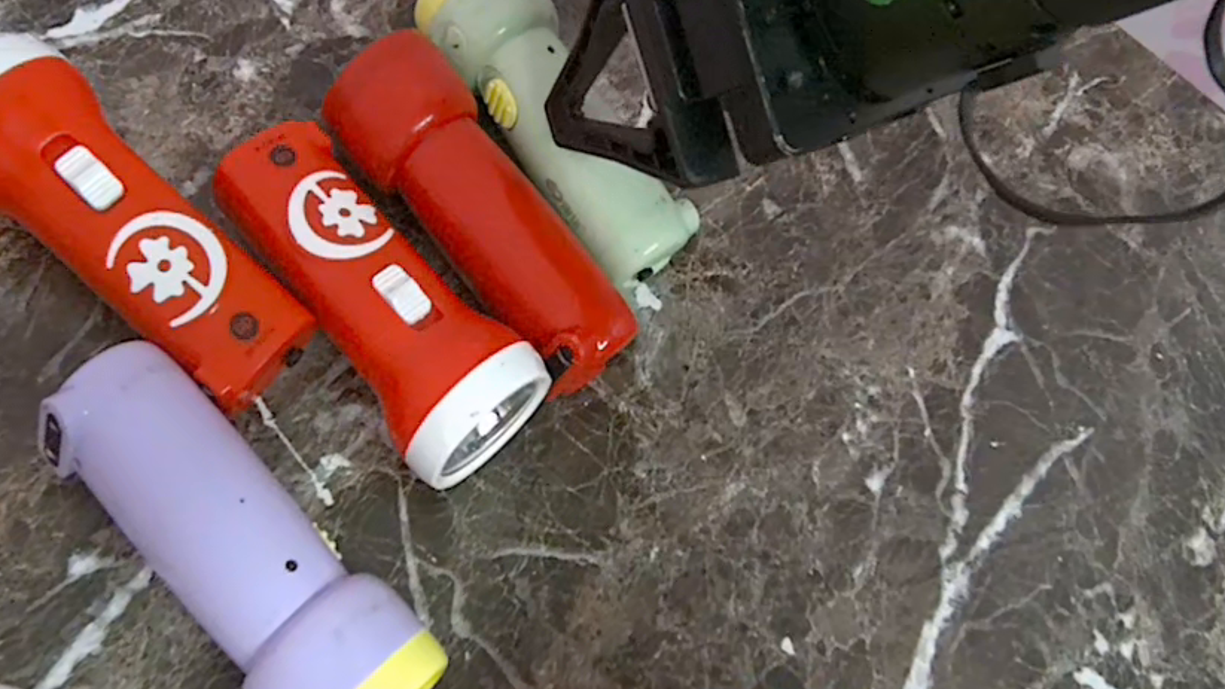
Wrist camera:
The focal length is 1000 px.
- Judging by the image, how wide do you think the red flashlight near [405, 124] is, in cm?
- Roughly 3.4 centimeters.
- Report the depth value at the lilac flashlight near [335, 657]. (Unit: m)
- Roughly 0.240 meters.
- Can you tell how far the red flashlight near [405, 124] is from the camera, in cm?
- Roughly 31.7 centimeters.
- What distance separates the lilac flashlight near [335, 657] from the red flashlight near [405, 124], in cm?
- Roughly 15.3 centimeters.
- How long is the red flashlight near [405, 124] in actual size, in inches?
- Roughly 4.8 inches.
